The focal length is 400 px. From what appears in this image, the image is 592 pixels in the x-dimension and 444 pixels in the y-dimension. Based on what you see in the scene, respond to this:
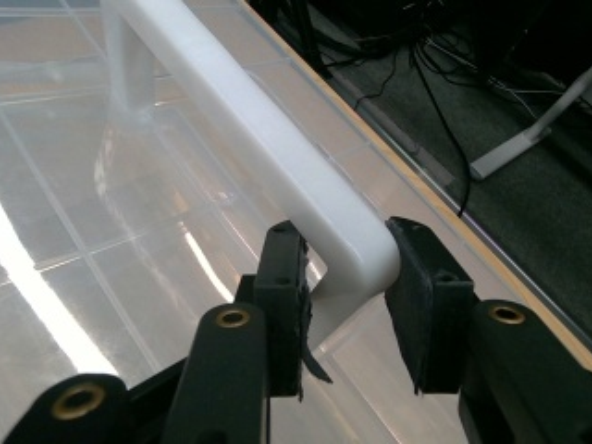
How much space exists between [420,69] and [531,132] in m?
0.489

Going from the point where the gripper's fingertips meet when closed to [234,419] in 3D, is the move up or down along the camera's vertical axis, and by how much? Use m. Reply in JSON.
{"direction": "down", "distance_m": 0.018}

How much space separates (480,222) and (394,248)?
129.9cm

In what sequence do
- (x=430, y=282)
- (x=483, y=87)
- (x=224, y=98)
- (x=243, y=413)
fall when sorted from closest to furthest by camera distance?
(x=243, y=413) < (x=430, y=282) < (x=224, y=98) < (x=483, y=87)

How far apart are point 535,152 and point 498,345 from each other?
1699 mm

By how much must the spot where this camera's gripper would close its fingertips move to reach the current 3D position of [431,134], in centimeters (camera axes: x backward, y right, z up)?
(-131.1, 47.6, 32.2)

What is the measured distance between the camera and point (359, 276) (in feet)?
0.293

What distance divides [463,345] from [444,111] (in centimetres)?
158.6

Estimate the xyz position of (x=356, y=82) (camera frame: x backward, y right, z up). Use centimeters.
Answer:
(-148.5, 22.5, 51.9)

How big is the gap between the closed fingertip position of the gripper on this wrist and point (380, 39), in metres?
1.617

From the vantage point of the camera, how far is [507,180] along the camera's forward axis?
1381 mm

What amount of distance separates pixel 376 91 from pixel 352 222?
1.496m

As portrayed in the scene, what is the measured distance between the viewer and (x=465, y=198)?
4.230 feet

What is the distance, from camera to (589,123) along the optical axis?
1.644 meters

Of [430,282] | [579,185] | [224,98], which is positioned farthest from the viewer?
[579,185]

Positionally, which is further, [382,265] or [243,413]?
[382,265]

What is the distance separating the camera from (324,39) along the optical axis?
1557mm

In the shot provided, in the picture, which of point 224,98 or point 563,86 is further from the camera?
point 563,86

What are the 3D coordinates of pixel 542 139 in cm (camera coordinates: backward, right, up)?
(-153.1, 97.2, 32.4)

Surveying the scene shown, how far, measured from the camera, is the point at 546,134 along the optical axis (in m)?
1.495

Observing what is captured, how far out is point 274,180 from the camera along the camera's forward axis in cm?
10.1

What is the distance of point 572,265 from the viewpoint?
1.245 metres

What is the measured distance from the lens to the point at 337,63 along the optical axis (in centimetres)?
151.4

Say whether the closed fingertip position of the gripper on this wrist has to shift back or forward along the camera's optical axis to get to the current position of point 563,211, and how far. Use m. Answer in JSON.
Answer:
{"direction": "forward", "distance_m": 1.248}

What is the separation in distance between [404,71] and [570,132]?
738 mm

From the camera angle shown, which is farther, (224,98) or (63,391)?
(224,98)

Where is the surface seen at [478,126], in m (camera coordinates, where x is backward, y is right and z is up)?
(-1.494, 0.693, 0.362)
